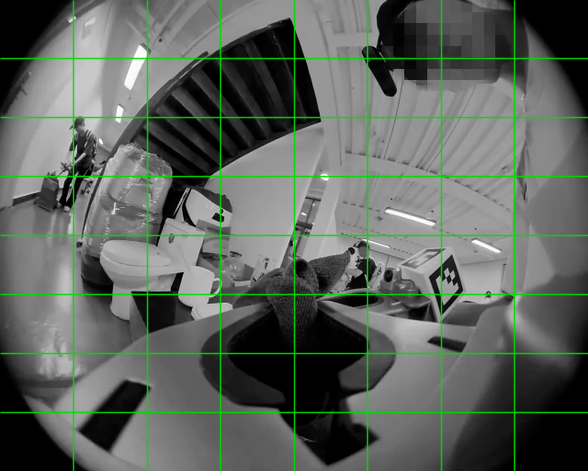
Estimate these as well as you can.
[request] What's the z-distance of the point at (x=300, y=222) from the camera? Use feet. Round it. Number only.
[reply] 20
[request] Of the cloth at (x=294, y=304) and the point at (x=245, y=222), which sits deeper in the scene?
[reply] point at (x=245, y=222)
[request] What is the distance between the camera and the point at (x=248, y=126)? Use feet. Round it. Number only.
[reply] 5
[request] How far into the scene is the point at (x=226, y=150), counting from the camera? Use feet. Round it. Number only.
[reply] 5
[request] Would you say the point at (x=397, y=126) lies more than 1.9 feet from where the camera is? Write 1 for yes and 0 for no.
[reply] 1
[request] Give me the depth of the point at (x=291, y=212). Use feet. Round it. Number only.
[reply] 5
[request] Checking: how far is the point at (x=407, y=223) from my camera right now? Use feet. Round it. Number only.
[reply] 10
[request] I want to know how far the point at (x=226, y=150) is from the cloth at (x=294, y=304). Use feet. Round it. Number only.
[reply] 7
